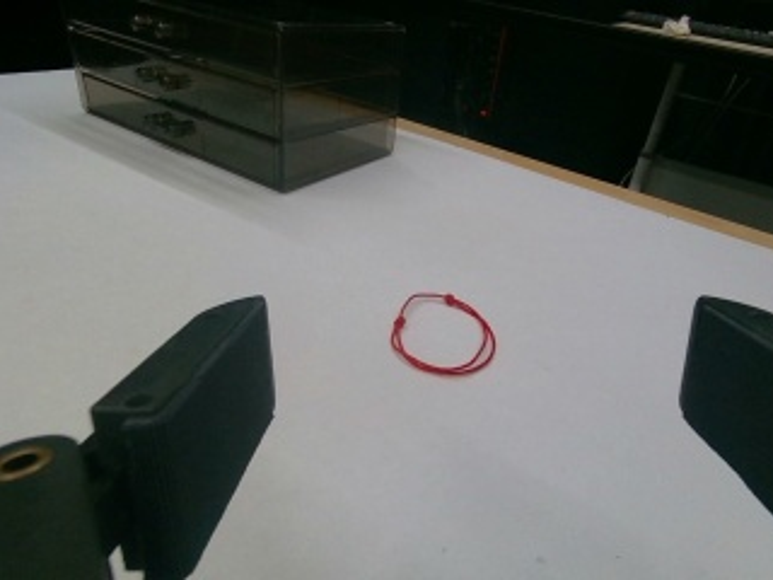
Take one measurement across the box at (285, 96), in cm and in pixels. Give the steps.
Actual size ~ 26.4 cm
Edges: (80, 89), (396, 100)
Size in pixels = sqrt((396 - 80)**2 + (100 - 89)**2) = 316 px
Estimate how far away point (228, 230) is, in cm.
30.9
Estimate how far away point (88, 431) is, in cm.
17.7
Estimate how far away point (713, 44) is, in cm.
106.6
